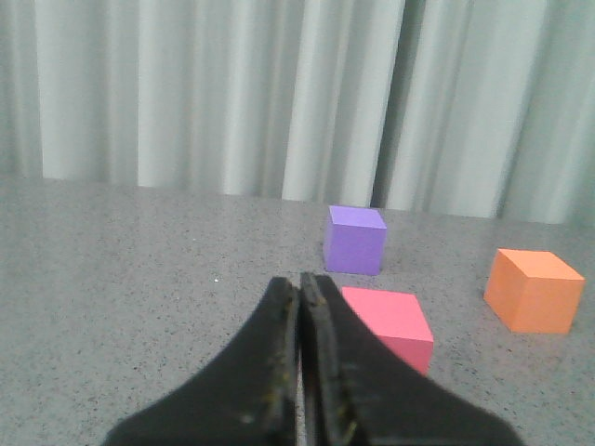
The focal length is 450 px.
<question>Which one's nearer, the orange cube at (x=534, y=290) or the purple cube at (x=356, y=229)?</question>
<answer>The orange cube, by the look of it.</answer>
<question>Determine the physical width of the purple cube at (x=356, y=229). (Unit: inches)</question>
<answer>Looks like 3 inches.</answer>
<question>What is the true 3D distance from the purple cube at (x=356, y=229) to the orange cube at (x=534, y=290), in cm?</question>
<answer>They're about 18 centimetres apart.</answer>
